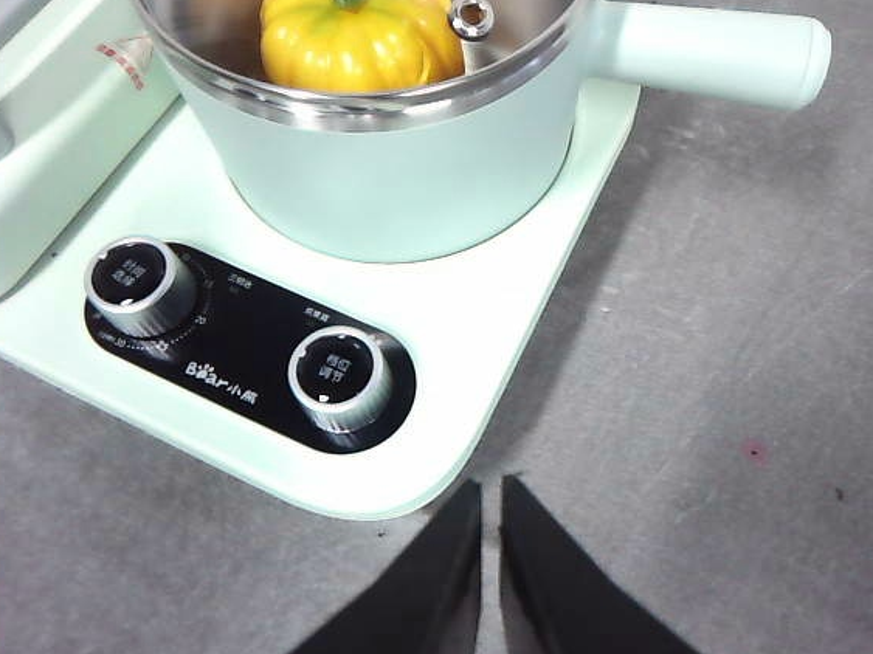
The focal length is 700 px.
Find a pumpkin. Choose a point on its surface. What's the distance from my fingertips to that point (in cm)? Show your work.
Where the fingertips would meet: pixel (494, 501), depth ~ 12.3 cm
Pumpkin: pixel (360, 24), depth ~ 26.1 cm
Ahead = object depth - fingertip depth = 26.1 - 12.3 = 13.8 cm
Right of the fingertips ~ -4.8 cm
Down from the fingertips ~ -14.5 cm
Total distance = sqrt(ahead**2 + right**2 + down**2) = sqrt(13.8**2 + (-4.8)**2 + (-14.5)**2) = 20.6 cm
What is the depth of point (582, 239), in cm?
34.9
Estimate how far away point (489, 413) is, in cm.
26.0
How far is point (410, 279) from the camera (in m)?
0.276
